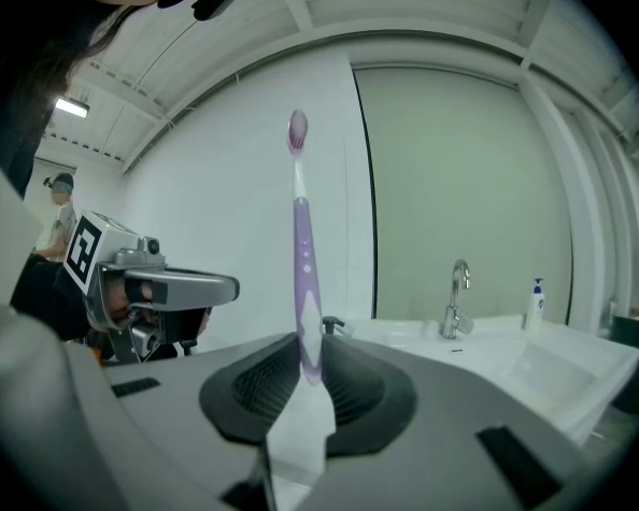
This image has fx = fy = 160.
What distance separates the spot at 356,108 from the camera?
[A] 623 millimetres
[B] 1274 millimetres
[A] 623 millimetres
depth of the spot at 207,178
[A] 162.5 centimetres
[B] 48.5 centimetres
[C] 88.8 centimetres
[C] 88.8 centimetres
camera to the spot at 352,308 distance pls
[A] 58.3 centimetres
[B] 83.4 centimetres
[A] 58.3 centimetres
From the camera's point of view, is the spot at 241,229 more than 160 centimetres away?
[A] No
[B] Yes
[A] No
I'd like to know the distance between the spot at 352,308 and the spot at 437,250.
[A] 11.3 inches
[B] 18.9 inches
[B] 18.9 inches
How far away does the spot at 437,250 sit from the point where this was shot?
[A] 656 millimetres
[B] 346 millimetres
[A] 656 millimetres
